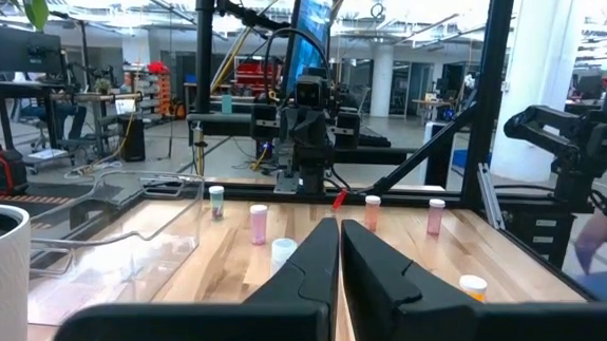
**Give me the depth of point (x=403, y=206). I need it in metres.**
about 0.56 m

**Give the depth of point (x=173, y=51) relative to the camera. I need it in metres.**
about 3.84 m

**Given point (x=170, y=39) and point (x=473, y=263), return the one closer to the camera.**
point (x=473, y=263)

**So how far is point (x=403, y=206) from point (x=473, y=263)? I need it in metres.**
about 0.17 m

**Quick one: point (x=234, y=264) nearer the lens than point (x=97, y=13)?**
yes

**What is the true 3D distance from point (x=97, y=13) to point (x=518, y=275)? I need it in metres.**
about 4.52 m

**How far back from the lens is point (x=518, y=275)? I need it in metres.**
about 0.39 m

